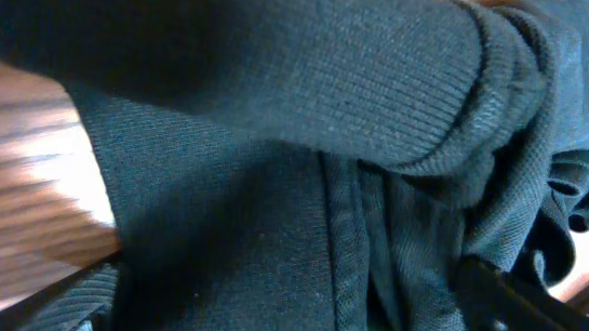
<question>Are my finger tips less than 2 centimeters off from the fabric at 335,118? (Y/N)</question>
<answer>N</answer>
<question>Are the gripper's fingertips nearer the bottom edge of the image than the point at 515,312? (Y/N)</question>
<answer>N</answer>
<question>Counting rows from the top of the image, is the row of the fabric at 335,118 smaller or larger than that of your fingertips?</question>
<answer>smaller</answer>
